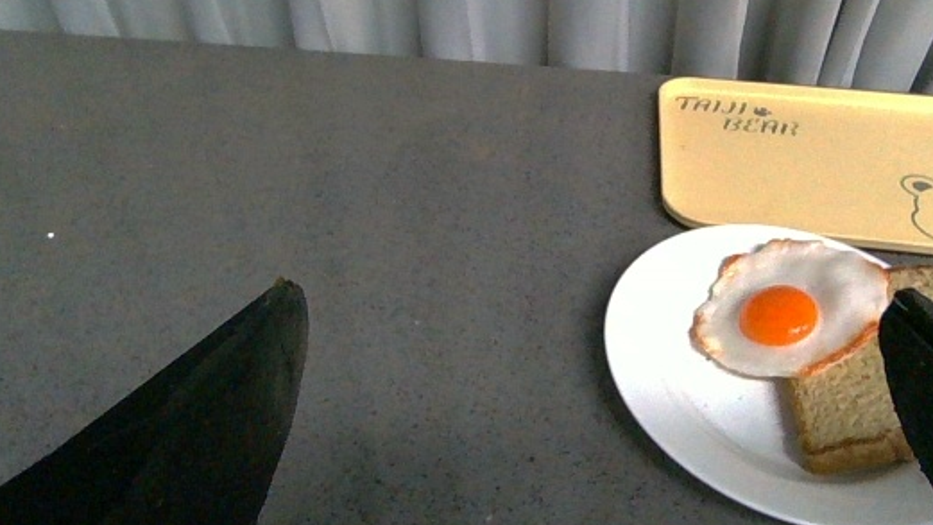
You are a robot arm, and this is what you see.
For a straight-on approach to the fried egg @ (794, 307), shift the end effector 14.0 cm right and 19.7 cm down.
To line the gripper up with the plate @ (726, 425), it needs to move 9.3 cm right.
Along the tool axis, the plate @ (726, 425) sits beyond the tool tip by 16.5 cm.
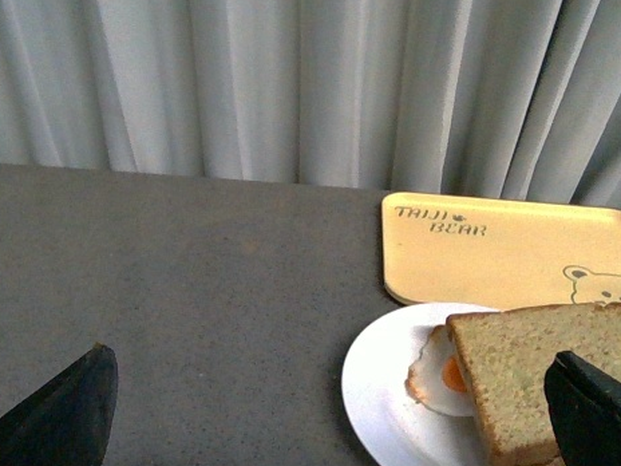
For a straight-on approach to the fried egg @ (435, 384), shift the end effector 10.7 cm right and 21.1 cm down.
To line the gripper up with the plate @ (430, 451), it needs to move 9.3 cm right.
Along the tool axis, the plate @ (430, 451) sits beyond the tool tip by 16.5 cm.
